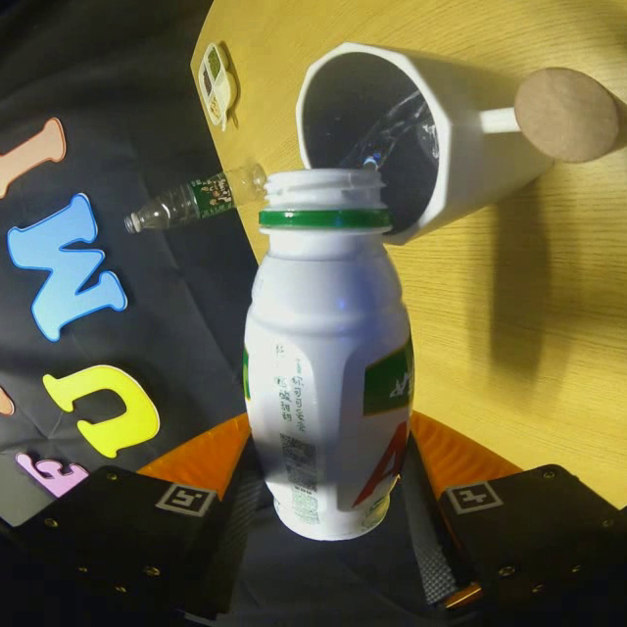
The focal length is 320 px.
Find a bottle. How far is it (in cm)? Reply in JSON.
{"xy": [328, 344], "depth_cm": 7.9}
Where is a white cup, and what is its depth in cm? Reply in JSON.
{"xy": [463, 114], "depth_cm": 8.1}
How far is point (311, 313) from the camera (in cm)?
7.9
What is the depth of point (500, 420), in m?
0.249
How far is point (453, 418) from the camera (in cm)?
31.0
